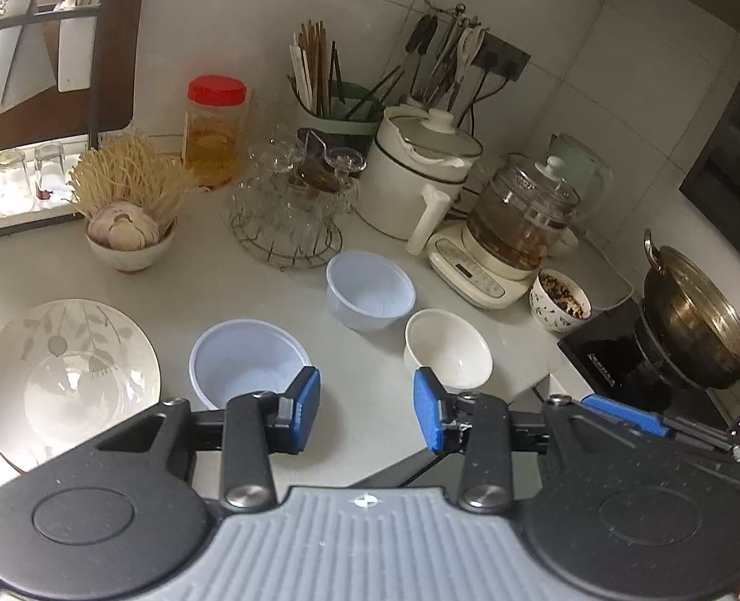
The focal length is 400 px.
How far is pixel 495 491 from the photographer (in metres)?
0.063

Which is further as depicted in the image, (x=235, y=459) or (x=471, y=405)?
(x=471, y=405)

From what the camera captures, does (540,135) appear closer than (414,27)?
No

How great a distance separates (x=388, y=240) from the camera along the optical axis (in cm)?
68.4

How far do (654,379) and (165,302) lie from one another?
841 millimetres

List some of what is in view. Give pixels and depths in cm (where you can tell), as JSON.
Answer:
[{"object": "red-lidded jar", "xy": [215, 133], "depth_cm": 55.4}, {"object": "white cooker", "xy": [417, 172], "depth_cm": 59.9}, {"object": "large leaf-patterned plate", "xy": [83, 323], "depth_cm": 33.1}, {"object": "glass kettle", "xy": [514, 223]}, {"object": "white ceramic bowl", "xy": [447, 346], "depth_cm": 53.5}, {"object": "wok", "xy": [692, 321], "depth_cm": 55.0}]

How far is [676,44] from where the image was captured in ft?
2.243

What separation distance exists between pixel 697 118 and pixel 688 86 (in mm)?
90

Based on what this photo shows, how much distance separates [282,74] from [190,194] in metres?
0.264

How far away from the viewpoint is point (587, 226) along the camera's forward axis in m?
1.063

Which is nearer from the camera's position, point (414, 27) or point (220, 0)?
point (220, 0)

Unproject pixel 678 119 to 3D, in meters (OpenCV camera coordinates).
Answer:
(0.825, -0.470, 0.762)

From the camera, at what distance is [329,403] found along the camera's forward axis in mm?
430

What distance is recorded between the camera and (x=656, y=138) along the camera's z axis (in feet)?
2.727

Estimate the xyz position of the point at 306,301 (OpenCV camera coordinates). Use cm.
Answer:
(-8.2, 0.1, 52.3)

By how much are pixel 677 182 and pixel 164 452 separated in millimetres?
1187

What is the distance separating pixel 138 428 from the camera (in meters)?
0.081

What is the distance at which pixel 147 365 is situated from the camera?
1.083 feet
